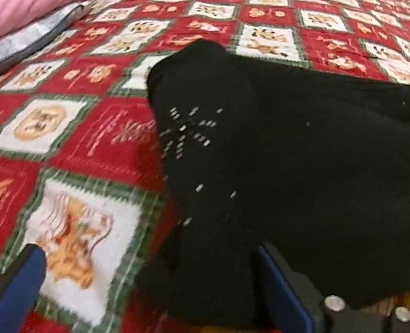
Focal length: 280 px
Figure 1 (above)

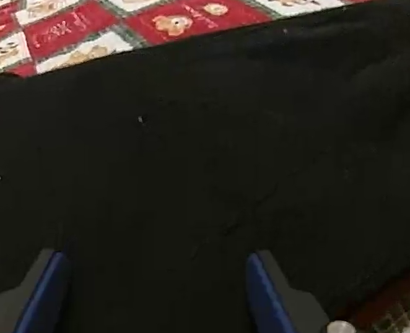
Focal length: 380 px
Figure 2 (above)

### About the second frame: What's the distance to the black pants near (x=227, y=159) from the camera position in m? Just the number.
0.140

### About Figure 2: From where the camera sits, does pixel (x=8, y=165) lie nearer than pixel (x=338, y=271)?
nope

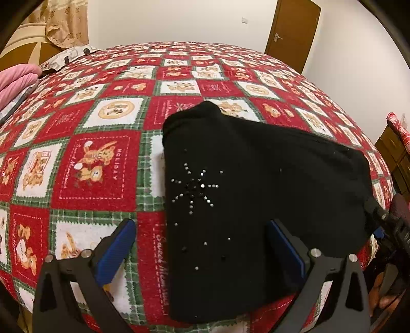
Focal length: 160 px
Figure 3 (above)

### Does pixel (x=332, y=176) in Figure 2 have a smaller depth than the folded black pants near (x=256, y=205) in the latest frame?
nope

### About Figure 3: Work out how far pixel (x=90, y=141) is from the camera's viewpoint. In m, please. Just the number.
0.143

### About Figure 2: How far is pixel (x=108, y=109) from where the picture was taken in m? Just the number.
0.155

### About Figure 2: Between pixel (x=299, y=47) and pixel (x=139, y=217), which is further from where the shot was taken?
pixel (x=299, y=47)

